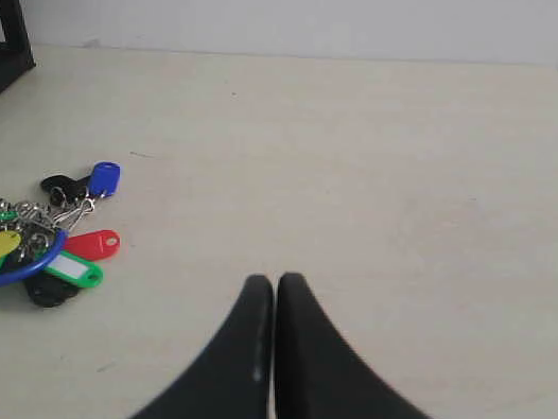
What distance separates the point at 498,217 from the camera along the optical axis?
424 millimetres

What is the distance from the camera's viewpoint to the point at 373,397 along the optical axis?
0.073 m

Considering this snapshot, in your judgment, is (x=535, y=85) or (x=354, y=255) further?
(x=535, y=85)

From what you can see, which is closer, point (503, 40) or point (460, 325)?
point (460, 325)

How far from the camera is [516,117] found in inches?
22.05

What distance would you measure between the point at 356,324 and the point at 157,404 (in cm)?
27.8

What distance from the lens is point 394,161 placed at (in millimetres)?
484

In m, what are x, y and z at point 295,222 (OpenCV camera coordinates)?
(0.013, 0.010, 0.412)

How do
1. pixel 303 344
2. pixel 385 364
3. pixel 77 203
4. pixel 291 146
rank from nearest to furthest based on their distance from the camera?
pixel 303 344
pixel 385 364
pixel 77 203
pixel 291 146

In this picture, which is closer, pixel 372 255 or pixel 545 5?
pixel 372 255

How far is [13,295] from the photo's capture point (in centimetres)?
34.4

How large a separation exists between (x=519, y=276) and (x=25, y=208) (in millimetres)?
354

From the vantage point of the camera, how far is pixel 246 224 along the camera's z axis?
407 mm

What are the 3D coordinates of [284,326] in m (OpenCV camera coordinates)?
(0.001, 0.021, 0.096)

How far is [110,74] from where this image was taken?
60.9 centimetres

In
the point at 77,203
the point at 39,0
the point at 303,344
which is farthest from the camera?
the point at 39,0

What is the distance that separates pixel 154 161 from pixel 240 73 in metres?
0.207

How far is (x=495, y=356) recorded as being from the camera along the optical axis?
1.052 feet

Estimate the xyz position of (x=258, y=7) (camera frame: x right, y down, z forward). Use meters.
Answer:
(-0.025, -0.247, 0.628)

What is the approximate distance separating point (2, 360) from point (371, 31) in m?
0.532

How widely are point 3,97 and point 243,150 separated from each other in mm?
275

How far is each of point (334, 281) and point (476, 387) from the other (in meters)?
0.107

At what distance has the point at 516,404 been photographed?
11.69 inches
